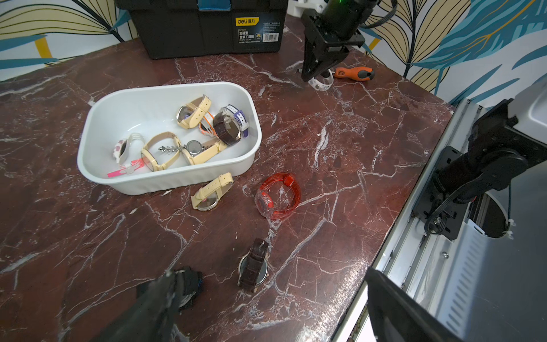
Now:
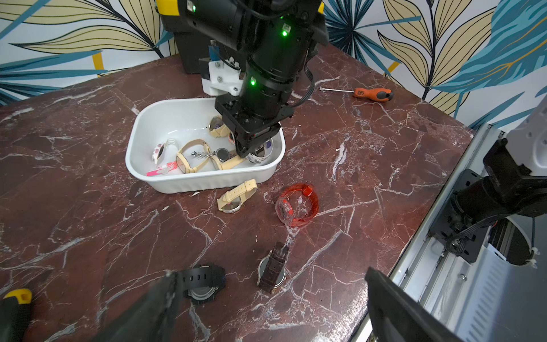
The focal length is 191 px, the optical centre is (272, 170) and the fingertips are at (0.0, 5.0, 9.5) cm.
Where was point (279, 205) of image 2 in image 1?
[258, 198]
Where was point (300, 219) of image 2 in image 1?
[281, 211]
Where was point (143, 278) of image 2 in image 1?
[111, 290]
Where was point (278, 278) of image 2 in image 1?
[259, 276]
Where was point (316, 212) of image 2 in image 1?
[298, 202]
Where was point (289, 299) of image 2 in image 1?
[273, 295]
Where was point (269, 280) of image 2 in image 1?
[249, 281]
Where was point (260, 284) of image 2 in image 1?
[240, 284]
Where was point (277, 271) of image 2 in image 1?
[256, 271]
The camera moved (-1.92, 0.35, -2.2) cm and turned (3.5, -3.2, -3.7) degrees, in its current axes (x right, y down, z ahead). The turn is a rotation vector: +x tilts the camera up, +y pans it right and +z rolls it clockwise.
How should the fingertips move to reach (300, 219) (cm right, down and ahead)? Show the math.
In image 1: (281, 211)
Lens distortion: small
Corrected for the turn = (281, 211) rotated by (-3.5, 3.2, 3.7) degrees = (289, 224)
Shift in x = 289 − 300 = -11 px
Pixels from centre = 289 − 272 = 17 px
Depth = (focal length × move right − pixels from centre × move ahead) / shift = (191 × (-1.92) − 17 × (-2.2)) / (-11) = (-366.72 − (-37.4)) / (-11) = -329.32 / (-11) = 29.9 cm
Right of the camera ≈ 4.4 cm
Down from the camera ≈ 7.2 cm
Offset = (right, down, depth) − fingertips = (4.4, 7.2, 29.9) − (0.0, 5.0, 9.5) = (4.4, 2.2, 20.4) cm
Between the fingers? no
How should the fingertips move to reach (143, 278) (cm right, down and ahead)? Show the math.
In image 1: (111, 290)
Lens distortion: small
Corrected for the turn = (111, 290) rotated by (-3.5, 3.2, 3.7) degrees = (115, 290)
Shift in x = 115 − 143 = -28 px
Pixels from centre = 115 − 272 = -157 px
Depth = (focal length × move right − pixels from centre × move ahead) / shift = (191 × (-1.92) − (-157) × (-2.2)) / (-28) = (-366.72 − 345.4) / (-28) = -712.12 / (-28) = 25.4 cm
Right of the camera ≈ -17.3 cm
Down from the camera ≈ 13.4 cm
Offset = (right, down, depth) − fingertips = (-17.3, 13.4, 25.4) − (0.0, 5.0, 9.5) = (-17.3, 8.4, 15.9) cm
Between the fingers? no
